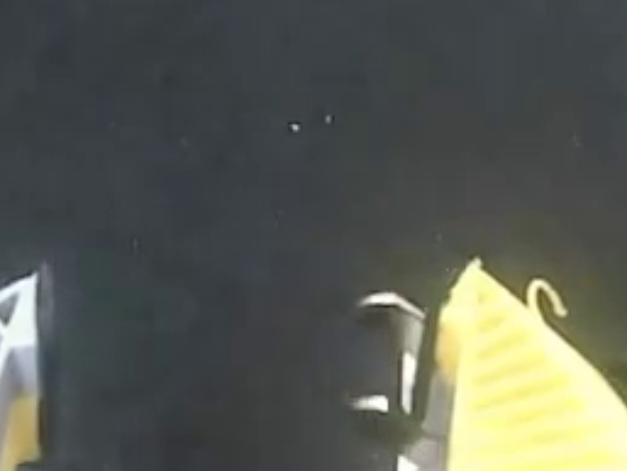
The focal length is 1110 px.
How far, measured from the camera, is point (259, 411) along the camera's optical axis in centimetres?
23.4

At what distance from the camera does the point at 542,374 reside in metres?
0.109

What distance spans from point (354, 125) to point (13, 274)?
0.096 metres

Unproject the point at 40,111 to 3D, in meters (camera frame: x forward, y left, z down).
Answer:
(0.250, 0.063, -0.028)

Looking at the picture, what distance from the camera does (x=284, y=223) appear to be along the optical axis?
0.849 ft

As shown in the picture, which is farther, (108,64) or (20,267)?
(108,64)

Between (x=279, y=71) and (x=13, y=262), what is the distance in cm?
8.8

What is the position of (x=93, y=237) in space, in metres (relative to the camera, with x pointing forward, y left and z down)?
(0.240, 0.048, 0.001)

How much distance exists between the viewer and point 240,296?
0.806ft

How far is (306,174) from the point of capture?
268mm

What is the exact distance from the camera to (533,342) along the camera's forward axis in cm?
11.4

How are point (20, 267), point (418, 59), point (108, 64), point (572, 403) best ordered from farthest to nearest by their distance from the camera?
point (418, 59), point (108, 64), point (20, 267), point (572, 403)

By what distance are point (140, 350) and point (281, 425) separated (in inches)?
1.29

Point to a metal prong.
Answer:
[403, 374]

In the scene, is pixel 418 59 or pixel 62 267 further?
pixel 418 59

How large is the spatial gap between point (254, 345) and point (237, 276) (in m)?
0.016

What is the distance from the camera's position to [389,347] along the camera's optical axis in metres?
0.252

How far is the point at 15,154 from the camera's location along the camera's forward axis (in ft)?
0.796
